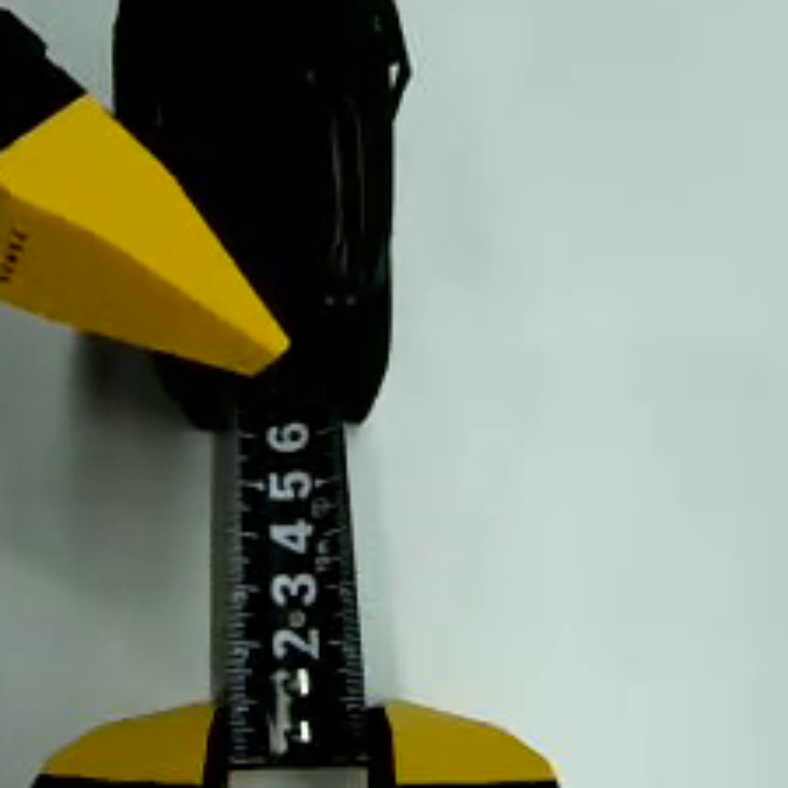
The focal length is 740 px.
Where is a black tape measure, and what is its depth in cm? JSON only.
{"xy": [295, 691], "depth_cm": 10.8}
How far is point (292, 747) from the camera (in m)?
0.104
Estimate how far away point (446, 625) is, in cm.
13.1
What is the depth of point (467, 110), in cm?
19.3
